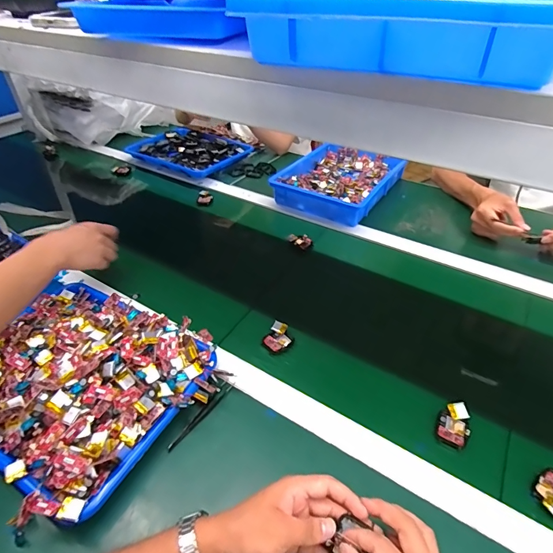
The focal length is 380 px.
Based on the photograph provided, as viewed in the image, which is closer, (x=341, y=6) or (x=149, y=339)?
(x=341, y=6)

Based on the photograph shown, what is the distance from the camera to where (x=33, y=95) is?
3.775 feet

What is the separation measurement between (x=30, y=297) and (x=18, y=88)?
940 mm

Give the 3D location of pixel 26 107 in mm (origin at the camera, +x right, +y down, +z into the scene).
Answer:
(-776, -526, 1162)

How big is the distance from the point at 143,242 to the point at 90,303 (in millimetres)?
286

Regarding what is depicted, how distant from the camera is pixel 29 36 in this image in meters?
0.435

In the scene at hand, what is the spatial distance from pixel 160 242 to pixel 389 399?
2.164 ft

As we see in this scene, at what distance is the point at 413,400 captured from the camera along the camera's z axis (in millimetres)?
520

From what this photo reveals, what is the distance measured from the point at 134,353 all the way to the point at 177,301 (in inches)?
20.13

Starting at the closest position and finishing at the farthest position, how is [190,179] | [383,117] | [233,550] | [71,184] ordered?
[383,117]
[233,550]
[190,179]
[71,184]

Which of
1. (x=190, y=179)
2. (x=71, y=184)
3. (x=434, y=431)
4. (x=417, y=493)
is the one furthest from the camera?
(x=71, y=184)

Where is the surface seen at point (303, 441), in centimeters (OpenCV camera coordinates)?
(3.4, 20.6, 48.9)

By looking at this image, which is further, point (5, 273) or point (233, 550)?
point (5, 273)

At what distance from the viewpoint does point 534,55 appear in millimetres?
199

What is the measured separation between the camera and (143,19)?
32.9 centimetres

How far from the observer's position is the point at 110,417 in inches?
18.02

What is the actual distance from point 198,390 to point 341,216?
1.601 ft

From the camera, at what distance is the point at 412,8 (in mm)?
198

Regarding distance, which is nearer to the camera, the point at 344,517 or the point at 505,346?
the point at 344,517

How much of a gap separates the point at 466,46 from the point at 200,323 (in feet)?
3.076

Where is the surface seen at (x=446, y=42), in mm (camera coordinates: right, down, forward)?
(99, -137, 211)

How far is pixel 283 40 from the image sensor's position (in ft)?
0.803

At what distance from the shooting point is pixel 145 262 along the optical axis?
0.907 metres
